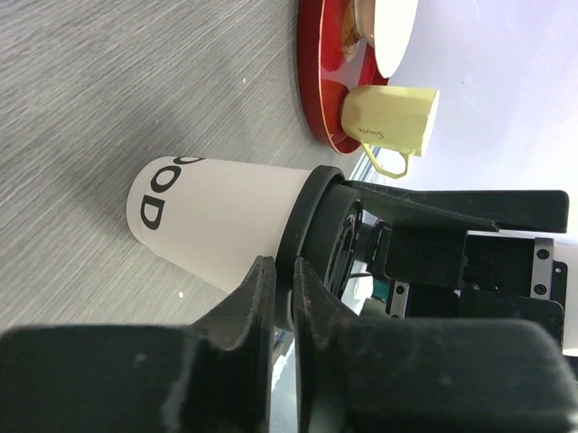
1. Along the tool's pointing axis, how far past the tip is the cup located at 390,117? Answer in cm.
28.5 cm
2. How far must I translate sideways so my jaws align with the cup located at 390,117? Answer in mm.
128 mm to the right
